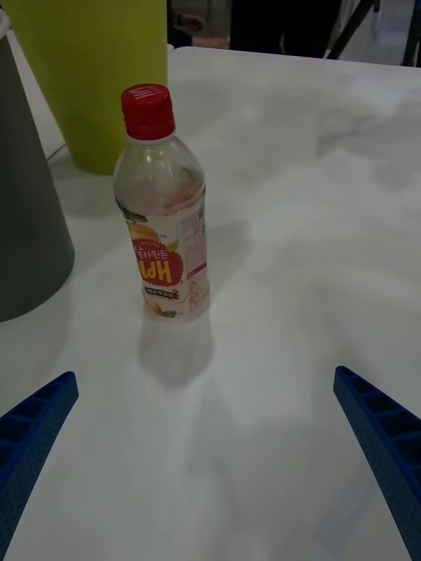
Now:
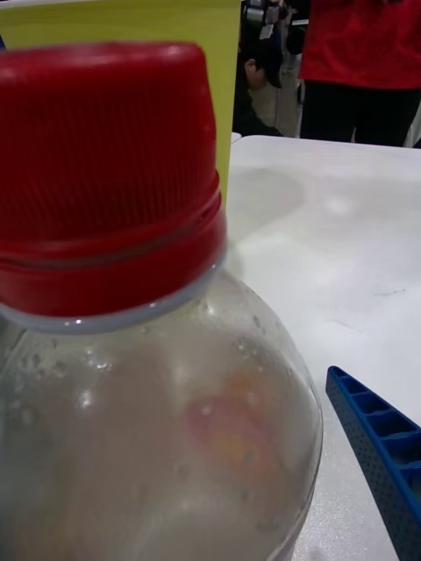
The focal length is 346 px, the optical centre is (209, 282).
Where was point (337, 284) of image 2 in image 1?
[243, 167]
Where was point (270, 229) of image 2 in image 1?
[199, 132]
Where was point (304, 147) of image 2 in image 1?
[227, 58]
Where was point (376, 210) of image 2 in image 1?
[276, 115]
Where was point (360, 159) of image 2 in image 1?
[271, 71]
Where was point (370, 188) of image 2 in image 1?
[275, 96]
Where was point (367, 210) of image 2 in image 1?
[269, 115]
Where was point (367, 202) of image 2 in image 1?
[270, 108]
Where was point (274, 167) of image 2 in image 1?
[202, 79]
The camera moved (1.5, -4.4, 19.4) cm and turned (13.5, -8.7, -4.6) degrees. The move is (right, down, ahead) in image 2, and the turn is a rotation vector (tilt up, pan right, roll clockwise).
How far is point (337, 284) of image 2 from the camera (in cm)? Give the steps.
Same point in image 1: (243, 167)
Lens distortion: small
Corrected for the turn = (243, 167) rotated by (-13.5, 8.7, 4.6) degrees = (300, 256)
Shift in x = 300 − 337 = -37 px
Pixels from centre = 300 − 209 = 91 px
Depth = (focal length × move right − pixels from centre × move ahead) ÷ shift = (346 × 1.5 − 91 × 19.4) ÷ (-37) = (519 − 1765.4) ÷ (-37) = -1246.4 ÷ (-37) = 33.7 cm
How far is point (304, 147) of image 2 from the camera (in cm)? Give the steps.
Same point in image 1: (227, 58)
Lens distortion: small
Corrected for the turn = (227, 58) rotated by (-13.5, 8.7, 4.6) degrees = (289, 161)
Shift in x = 289 − 304 = -15 px
Pixels from centre = 289 − 209 = 80 px
Depth = (focal length × move right − pixels from centre × move ahead) ÷ shift = (346 × 1.5 − 80 × 19.4) ÷ (-15) = (519 − 1552) ÷ (-15) = -1033 ÷ (-15) = 68.9 cm
